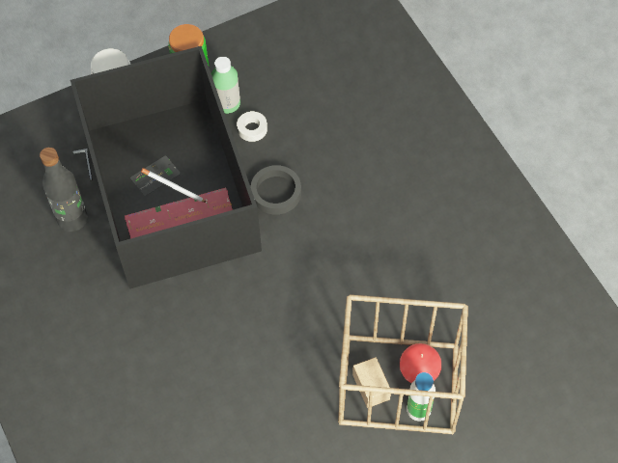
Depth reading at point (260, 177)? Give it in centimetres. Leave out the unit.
236

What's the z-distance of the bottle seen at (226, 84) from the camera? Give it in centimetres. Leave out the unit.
237

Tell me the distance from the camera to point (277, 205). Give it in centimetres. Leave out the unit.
232

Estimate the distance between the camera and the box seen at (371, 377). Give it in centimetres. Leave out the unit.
213

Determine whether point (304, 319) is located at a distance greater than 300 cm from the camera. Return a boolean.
False

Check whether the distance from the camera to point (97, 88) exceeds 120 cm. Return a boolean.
True

